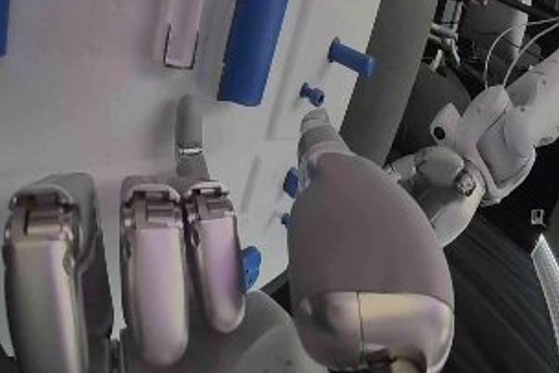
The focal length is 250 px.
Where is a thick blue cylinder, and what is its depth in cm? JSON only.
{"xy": [260, 13], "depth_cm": 12.3}
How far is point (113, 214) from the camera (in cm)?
14.0
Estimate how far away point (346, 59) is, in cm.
21.2
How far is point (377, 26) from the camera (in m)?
0.306
